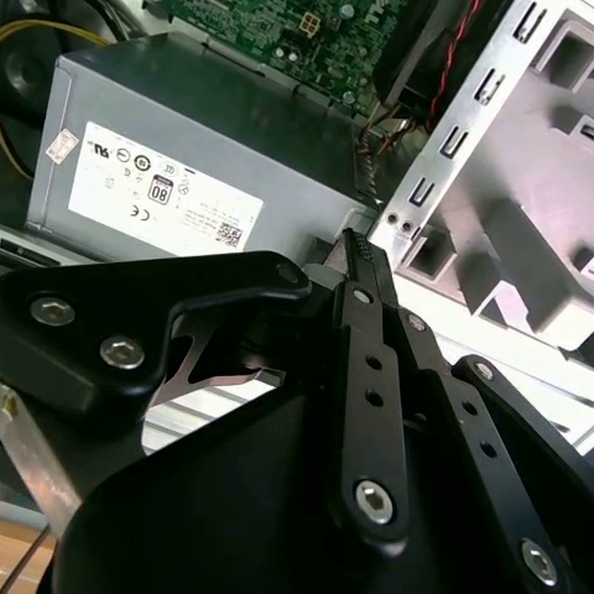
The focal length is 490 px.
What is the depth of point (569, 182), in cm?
35.5
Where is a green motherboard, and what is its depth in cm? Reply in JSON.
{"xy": [327, 43], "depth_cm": 30.3}
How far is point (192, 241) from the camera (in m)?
0.222
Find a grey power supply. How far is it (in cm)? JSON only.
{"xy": [176, 154], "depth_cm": 20.1}
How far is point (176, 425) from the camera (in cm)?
42.0
